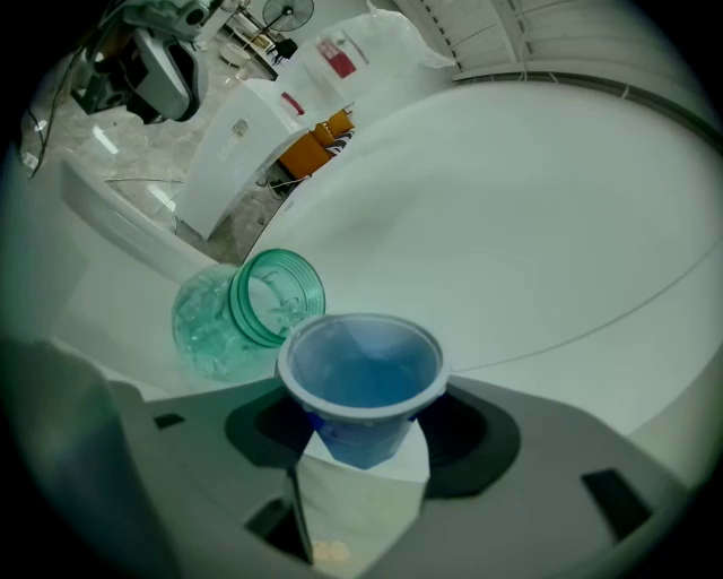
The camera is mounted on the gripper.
How far back from the lens is the spot at (388, 165)?
1. 209.1 cm
2. 47.9 cm
3. 100.1 cm
4. 22.9 cm
2
Need depth of the jar seen at (243, 311) from the camera.
1. 9.0 cm
2. 16.0 cm
1
If I'm looking through this camera, how far away is the cup seen at (362, 386)?
1. 26.8 cm
2. 16.6 cm
3. 6.4 cm
4. 10.3 cm
4
Depth reading at the spot at (421, 169)?
1. 59.8 cm
2. 35.2 cm
2
From the camera's point of view, is the spot at (502, 337) or the spot at (297, 346) farther away?
1. the spot at (297, 346)
2. the spot at (502, 337)
2
What depth does the camera see the spot at (493, 269) at?
1. 10.8 cm
2. 15.5 cm
3. 22.2 cm
4. 31.9 cm
2
What's the distance from my viewpoint to the spot at (485, 322)?
1. 40.8 cm
2. 23.6 cm
3. 13.6 cm
3
Please report the distance between the lens and the spot at (442, 270).
1. 18.9 cm
2. 6.4 cm
3. 11.0 cm
1
